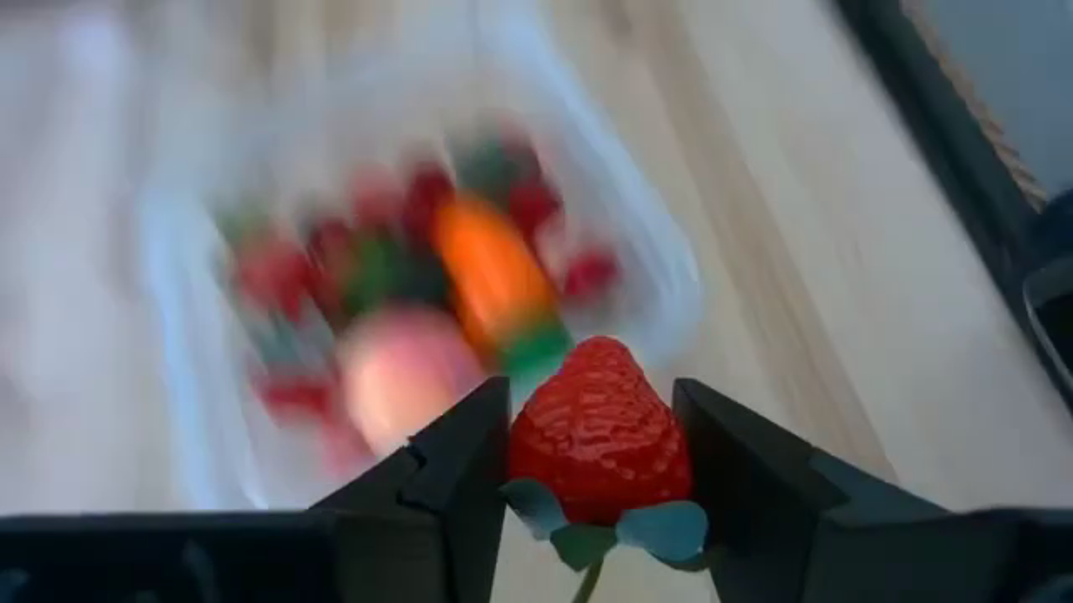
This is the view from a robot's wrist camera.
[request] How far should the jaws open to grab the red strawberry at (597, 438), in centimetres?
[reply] Maybe 2.3 centimetres.
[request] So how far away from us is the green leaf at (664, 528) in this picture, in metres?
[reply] It's roughly 0.077 metres from the lens.
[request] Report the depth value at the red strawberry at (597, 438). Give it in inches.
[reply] 3.2 inches, roughly.
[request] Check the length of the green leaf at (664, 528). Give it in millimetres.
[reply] close to 13 millimetres
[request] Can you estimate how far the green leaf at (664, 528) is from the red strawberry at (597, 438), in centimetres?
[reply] Approximately 1.6 centimetres.
